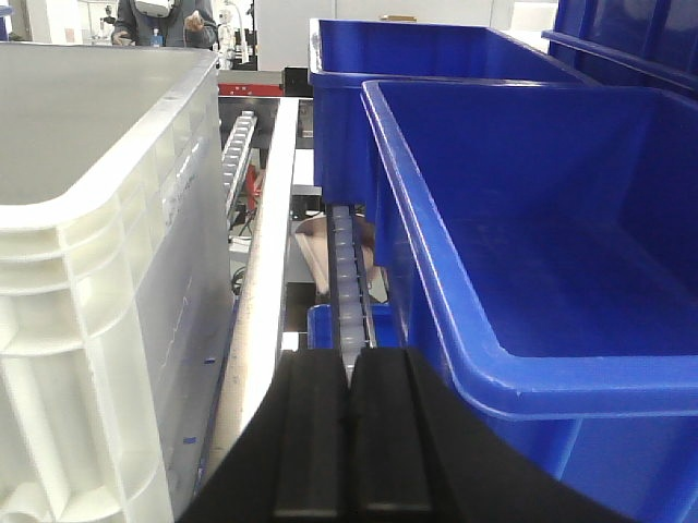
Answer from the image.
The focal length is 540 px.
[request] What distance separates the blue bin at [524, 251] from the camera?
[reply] 0.618 meters
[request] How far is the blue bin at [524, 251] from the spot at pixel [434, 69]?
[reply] 0.498 meters
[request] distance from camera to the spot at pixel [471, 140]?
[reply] 0.626 meters
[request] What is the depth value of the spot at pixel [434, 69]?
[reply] 0.991 meters
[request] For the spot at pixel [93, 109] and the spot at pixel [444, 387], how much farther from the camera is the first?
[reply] 0.335 meters
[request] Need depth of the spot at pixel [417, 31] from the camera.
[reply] 0.972 meters
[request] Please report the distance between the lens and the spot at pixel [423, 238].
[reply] 0.292 meters
